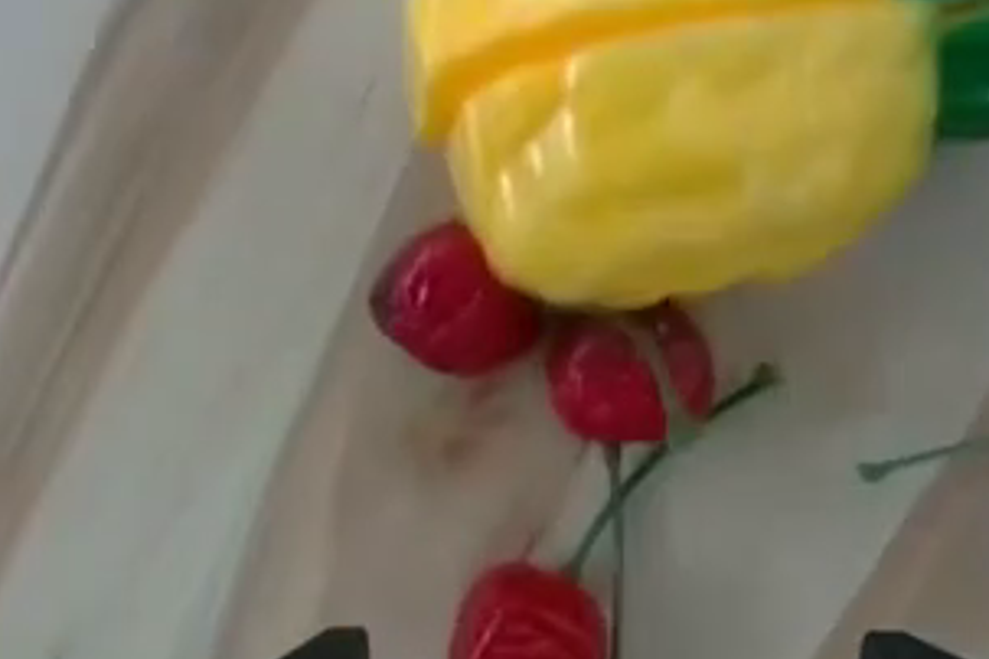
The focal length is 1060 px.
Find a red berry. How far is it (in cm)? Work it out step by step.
Position in the image: (458, 318)
Opposite edges: (399, 251), (503, 364)
Size in pixels = sqrt((503 - 399)^2 + (364 - 251)^2) = 154 px
True size: about 1.9 cm
Distance from the camera = focal length * true size / size in pixels = 1060 * 1.9 / 154 = 13.1 cm
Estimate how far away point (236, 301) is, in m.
0.148
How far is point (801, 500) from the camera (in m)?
0.155
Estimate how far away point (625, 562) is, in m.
0.158
